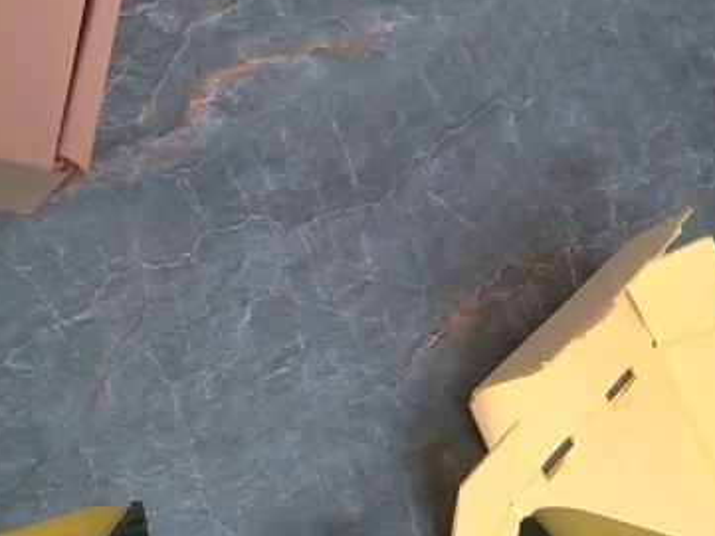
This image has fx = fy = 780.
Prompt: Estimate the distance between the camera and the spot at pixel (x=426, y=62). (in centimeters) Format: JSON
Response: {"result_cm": 28.0}

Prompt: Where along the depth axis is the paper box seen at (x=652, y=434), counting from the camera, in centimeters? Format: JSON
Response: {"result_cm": 31.9}

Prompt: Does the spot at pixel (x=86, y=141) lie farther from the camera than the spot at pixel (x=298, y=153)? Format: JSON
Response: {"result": false}

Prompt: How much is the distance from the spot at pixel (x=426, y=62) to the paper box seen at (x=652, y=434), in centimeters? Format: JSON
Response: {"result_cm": 17.3}

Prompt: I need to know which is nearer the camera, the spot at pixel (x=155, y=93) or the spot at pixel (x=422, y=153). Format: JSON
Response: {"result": "spot at pixel (x=155, y=93)"}

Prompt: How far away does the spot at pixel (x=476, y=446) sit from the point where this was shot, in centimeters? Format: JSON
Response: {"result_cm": 26.9}

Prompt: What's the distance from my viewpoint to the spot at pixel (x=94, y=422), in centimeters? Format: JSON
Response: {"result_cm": 19.9}

